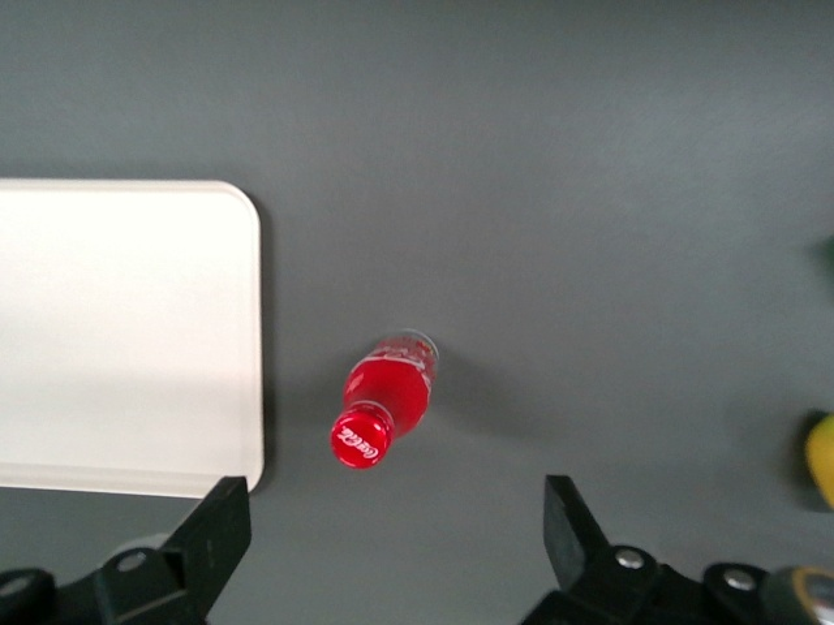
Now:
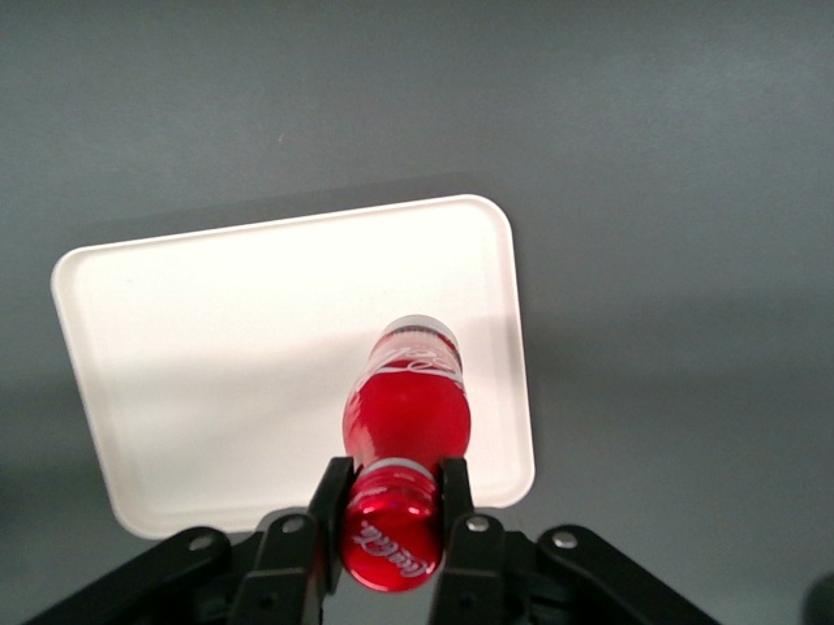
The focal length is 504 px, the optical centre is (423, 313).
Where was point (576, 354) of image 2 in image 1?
[317, 357]
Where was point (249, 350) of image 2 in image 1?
[7, 304]
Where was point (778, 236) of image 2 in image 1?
[522, 268]
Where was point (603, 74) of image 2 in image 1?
[366, 89]
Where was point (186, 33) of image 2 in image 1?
out of view
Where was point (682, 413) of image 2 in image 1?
[417, 434]
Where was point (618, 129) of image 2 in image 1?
[375, 142]
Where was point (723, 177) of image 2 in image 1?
[472, 203]
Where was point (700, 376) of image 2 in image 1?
[437, 399]
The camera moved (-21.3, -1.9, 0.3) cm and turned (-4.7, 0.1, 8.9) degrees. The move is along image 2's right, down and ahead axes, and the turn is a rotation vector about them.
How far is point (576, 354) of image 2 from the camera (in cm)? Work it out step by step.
Same point in image 1: (317, 357)
Lens distortion: small
Without the rotation = (317, 357) rotated by (4.7, -0.1, -8.9) degrees = (321, 332)
Disparity in x = 321 - 576 = -255 px
Pixels from centre = 321 - 423 = -102 px
Depth = (focal length * move right - pixels from centre * move ahead) / disparity = (504 * (-21.3) - (-102) * 0.3) / (-255) = (-10735.2 - (-30.6)) / (-255) = -10704.6 / (-255) = 42.0 cm
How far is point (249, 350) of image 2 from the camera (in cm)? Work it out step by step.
Same point in image 1: (7, 304)
Lens distortion: small
Without the rotation = (7, 304) rotated by (4.7, -0.1, -8.9) degrees = (6, 327)
Disparity in x = 6 - 249 = -243 px
Pixels from centre = 6 - 423 = -417 px
Depth = (focal length * move right - pixels from centre * move ahead) / disparity = (504 * (-21.3) - (-417) * 0.3) / (-243) = (-10735.2 - (-125.1)) / (-243) = -10610.1 / (-243) = 43.7 cm
